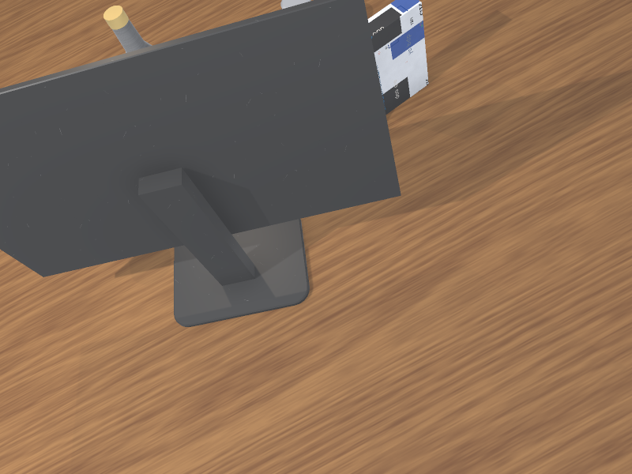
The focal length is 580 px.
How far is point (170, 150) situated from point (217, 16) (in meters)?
0.692

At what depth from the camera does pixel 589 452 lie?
27.32 inches

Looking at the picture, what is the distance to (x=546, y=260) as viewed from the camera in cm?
81.8

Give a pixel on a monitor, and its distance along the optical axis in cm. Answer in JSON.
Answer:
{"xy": [201, 156], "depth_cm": 67.1}

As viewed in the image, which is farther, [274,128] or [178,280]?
[178,280]

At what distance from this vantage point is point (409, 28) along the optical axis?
88.9 cm

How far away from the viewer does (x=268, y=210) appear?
78.7 cm

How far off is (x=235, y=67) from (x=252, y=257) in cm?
41.0

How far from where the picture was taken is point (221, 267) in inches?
33.67

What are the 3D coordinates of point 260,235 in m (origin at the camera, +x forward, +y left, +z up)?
(0.937, 0.091, 0.003)

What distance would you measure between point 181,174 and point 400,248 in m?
0.362

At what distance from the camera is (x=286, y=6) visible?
997mm

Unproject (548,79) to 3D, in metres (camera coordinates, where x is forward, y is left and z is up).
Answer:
(0.964, -0.389, 0.264)

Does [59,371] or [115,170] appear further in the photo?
[59,371]

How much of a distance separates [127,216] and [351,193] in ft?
0.978

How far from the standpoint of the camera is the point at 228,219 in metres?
0.793

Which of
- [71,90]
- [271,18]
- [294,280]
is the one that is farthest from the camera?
[294,280]

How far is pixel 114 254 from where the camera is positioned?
0.839 metres
